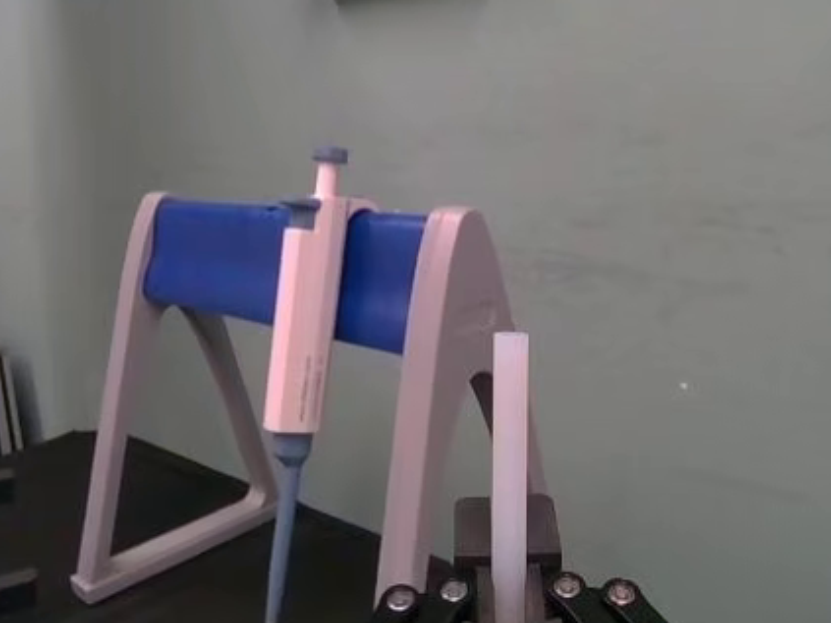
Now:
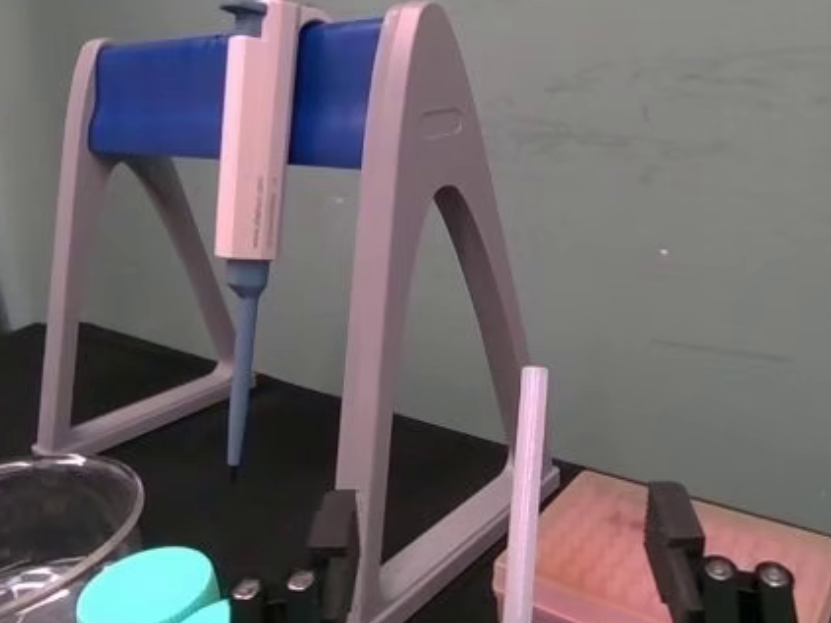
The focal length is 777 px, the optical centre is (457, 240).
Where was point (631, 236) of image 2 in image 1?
[651, 368]
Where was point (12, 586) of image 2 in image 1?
out of view
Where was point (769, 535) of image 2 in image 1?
out of view
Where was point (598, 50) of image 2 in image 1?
[620, 190]
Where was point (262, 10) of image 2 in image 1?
[315, 206]
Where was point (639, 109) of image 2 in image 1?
[659, 248]
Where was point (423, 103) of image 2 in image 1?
[460, 300]
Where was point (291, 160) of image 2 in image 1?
[337, 336]
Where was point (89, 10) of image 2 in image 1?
[137, 119]
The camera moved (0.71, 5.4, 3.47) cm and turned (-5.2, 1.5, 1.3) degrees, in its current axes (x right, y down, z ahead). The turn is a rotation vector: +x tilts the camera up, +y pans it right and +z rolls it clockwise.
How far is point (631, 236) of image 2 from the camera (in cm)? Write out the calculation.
Same point in image 1: (651, 368)
Lens distortion: small
Corrected for the turn = (651, 368) rotated by (5.2, -1.5, -1.3) degrees = (630, 292)
Disparity in y = 292 - 236 = 56 px
Pixels from centre = 292 - 240 = 52 px
Depth = (focal length · move down - pixels from centre · move ahead) / disparity = (777 · 5.4 - 52 · 3.47) / 56 = (4195.8 - 180.44) / 56 = 4015.36 / 56 = 71.7 cm
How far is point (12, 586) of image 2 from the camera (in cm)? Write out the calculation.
Same point in image 1: out of view, so can't triangulate
Depth ≈ 27.3 cm
